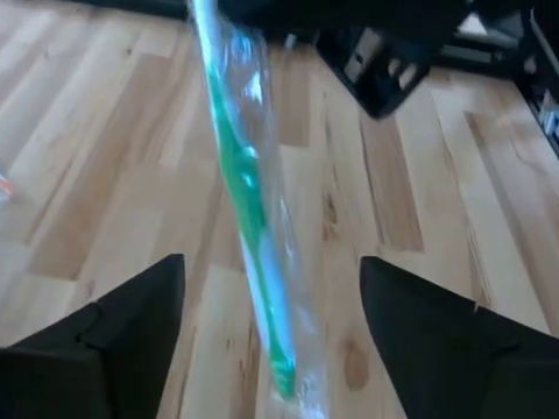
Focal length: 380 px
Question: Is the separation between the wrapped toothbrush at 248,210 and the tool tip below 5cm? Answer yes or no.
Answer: yes

